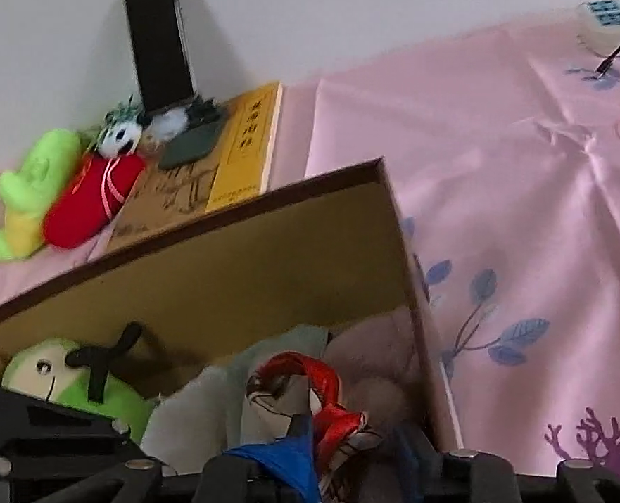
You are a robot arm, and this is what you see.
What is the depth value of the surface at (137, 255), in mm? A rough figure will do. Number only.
285

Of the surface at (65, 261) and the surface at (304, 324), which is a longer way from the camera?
surface at (65, 261)

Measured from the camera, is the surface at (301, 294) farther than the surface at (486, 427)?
yes

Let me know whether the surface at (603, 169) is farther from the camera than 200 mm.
yes

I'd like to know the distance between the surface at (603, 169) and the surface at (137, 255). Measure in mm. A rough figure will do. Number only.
320

